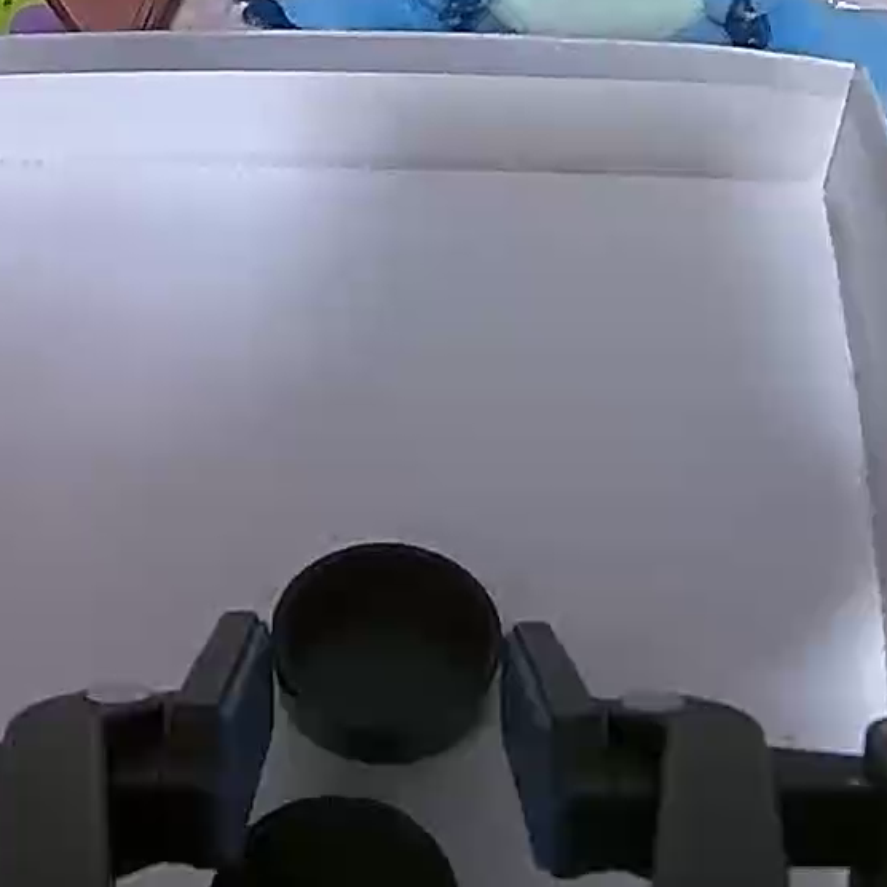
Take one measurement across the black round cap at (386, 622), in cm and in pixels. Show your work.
True size ≈ 3.0 cm
Opposite edges: (386, 544), (386, 763)
Size in pixels = 763 - 544 = 219 px
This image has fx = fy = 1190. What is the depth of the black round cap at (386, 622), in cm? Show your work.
Distance from the camera = focal length × true size / size in pixels = 1190 × 3.0 / 219 = 16.3 cm
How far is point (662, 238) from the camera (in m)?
0.230
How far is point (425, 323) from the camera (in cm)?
22.0
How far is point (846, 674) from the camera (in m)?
0.170
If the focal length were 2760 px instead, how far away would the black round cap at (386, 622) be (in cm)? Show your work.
Distance from the camera = focal length × true size / size in pixels = 2760 × 3.0 / 219 = 37.8 cm
